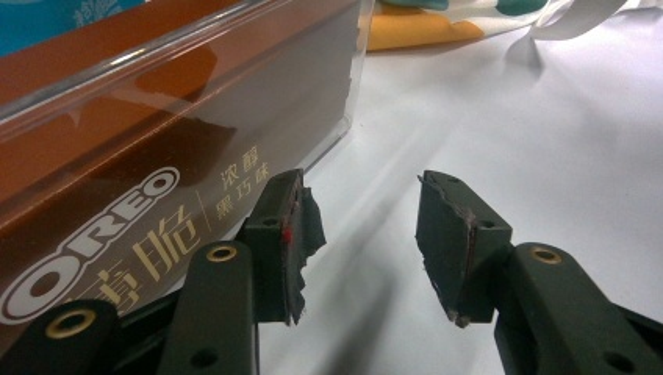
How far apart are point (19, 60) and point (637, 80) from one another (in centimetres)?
30.9

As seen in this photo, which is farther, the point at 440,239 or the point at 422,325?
the point at 422,325

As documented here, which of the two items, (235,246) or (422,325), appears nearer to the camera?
(235,246)

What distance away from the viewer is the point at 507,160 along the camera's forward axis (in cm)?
16.2

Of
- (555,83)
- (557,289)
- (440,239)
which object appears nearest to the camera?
(557,289)

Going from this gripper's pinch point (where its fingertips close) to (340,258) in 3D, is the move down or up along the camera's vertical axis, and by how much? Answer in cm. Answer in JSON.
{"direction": "down", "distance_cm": 1.9}

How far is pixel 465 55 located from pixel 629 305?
0.162 metres

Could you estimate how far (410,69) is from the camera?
202mm

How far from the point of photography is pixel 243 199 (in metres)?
0.100

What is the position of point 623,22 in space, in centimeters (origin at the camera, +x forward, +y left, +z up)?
(27.2, -23.6, 13.3)

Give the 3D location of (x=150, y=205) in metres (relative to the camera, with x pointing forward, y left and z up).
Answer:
(0.078, 0.041, -0.004)

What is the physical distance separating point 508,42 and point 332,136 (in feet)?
0.556

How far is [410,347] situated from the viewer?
106 mm

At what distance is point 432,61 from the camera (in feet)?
0.688

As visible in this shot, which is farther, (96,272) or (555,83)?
(555,83)

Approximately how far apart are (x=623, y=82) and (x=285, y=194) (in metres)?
0.249

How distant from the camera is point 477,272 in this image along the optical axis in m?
0.072

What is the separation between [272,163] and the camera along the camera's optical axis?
109 millimetres

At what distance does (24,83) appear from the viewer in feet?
0.240

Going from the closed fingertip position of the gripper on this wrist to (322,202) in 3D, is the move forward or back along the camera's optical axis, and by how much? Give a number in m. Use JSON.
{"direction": "forward", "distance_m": 0.024}

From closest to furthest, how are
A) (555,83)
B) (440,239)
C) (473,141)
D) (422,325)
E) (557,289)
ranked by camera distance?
(557,289)
(440,239)
(422,325)
(473,141)
(555,83)

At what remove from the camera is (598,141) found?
0.177 m

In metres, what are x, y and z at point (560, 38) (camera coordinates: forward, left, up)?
(0.197, -0.135, 0.087)

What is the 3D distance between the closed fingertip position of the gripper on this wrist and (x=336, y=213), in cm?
2.3

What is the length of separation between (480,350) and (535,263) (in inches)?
2.32

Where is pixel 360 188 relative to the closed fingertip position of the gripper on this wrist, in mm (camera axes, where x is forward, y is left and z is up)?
(30, -2, 6)

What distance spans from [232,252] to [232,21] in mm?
51
